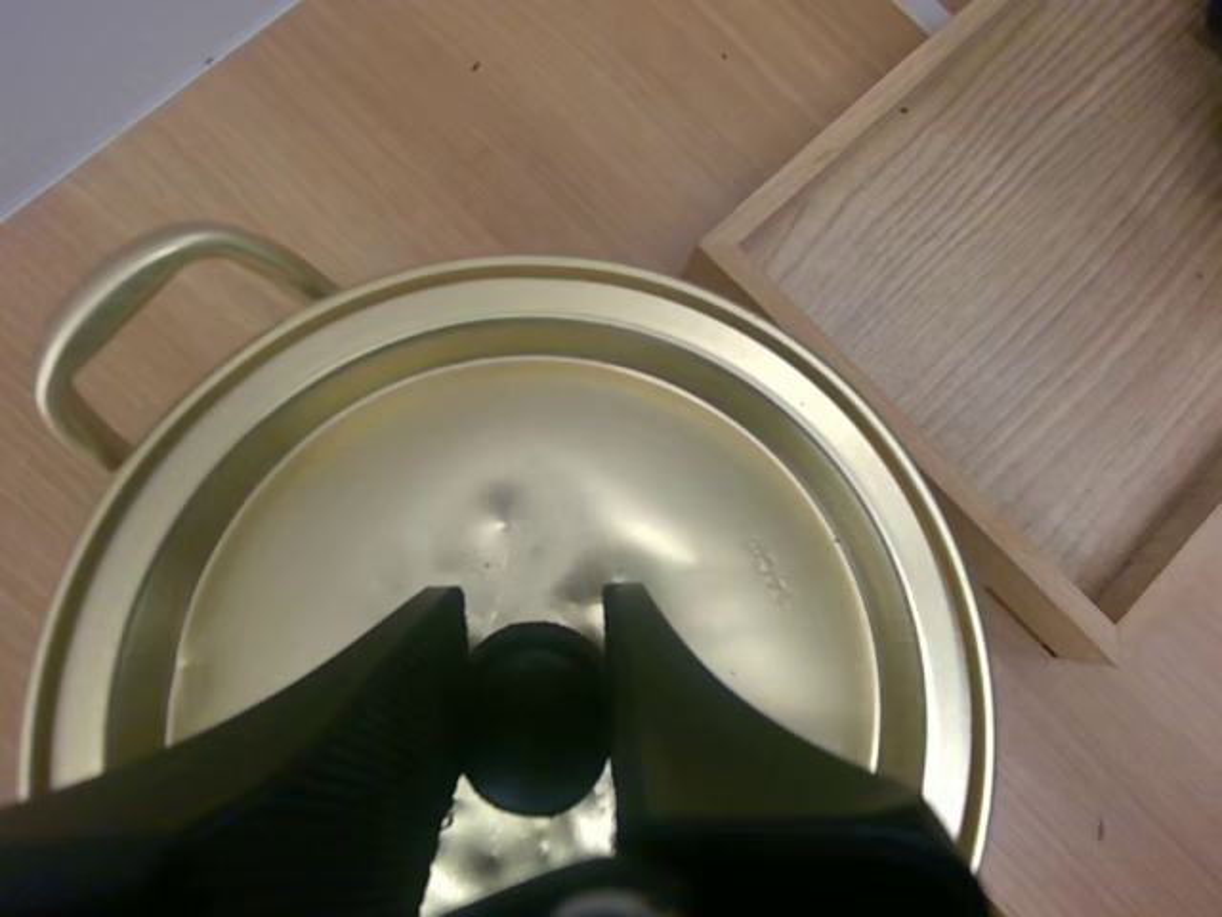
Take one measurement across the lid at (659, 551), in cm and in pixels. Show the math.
Actual span ~ 16.0 cm
Edge pixels: (99, 511), (963, 574)
Span in pixels = sqrt((963 - 99)**2 + (574 - 511)**2) = 866 px
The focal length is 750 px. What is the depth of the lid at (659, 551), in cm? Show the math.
Depth = focal length * actual span / span in pixels = 750 * 16.0 / 866 = 13.9 cm
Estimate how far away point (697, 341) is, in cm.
14.8
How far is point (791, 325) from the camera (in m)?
0.204
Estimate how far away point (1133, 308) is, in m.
0.230
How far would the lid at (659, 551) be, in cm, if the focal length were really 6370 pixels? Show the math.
Depth = focal length * actual span / span in pixels = 6370 * 16.0 / 866 = 117.7 cm
